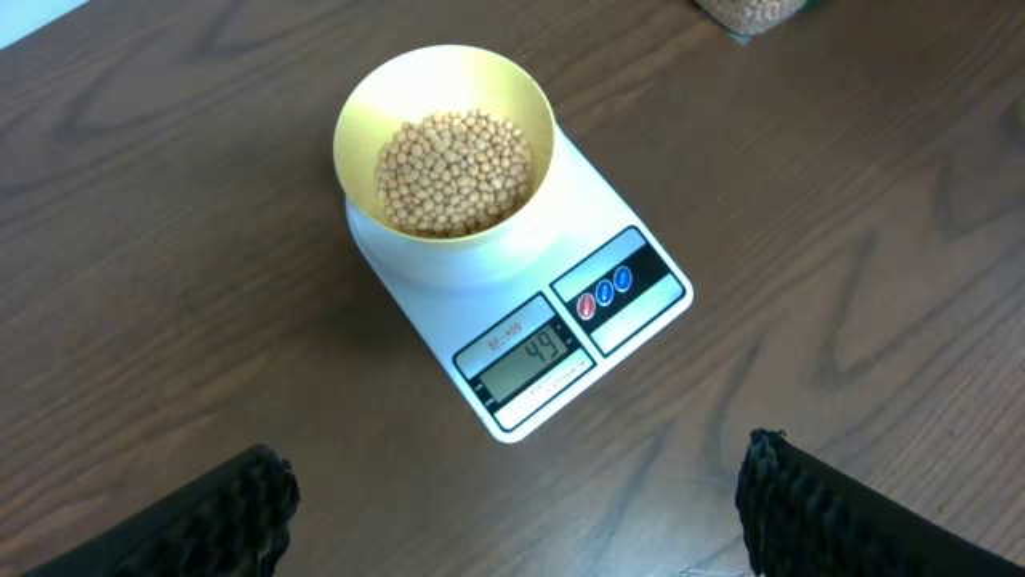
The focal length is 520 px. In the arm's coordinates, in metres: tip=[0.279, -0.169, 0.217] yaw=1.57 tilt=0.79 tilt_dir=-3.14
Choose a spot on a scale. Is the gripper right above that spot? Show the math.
Scale: at (574, 221)
Where the gripper would land: (514, 470)
Error right in the image ~ 0.037 m
Error up in the image ~ 0.149 m
Image right, in the arm's axes = (cos(yaw), sin(yaw)) = (cos(1.57), sin(1.57)) = (0.001, 1.000)
Image up, in the arm's axes = (-sin(yaw), cos(yaw)) = (-1.000, 0.001)
Move = error right * image right + error up * image up = 0.037 * (0.001, 1.000) + 0.149 * (-1.000, 0.001) = (-0.149, 0.037) m
New position = tip + move = (0.279, -0.169) + (-0.149, 0.037) = (0.130, -0.132) m
Length of the move = sqrt((-0.149)**2 + 0.037**2) = 0.154 m
Lined up (within 0.02 m)? 0.154 >= 0.02, so no
